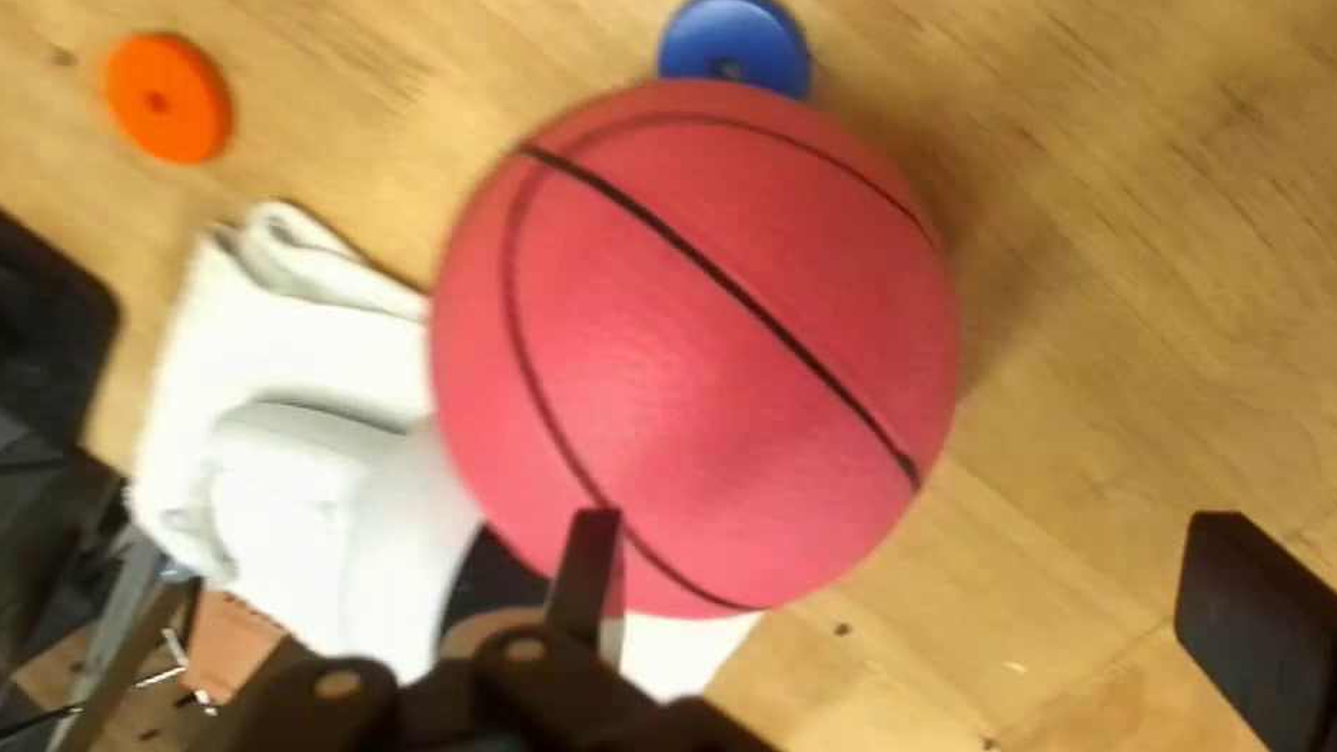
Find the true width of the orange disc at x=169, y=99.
3.9 cm
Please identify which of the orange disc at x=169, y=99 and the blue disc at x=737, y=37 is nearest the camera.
The blue disc
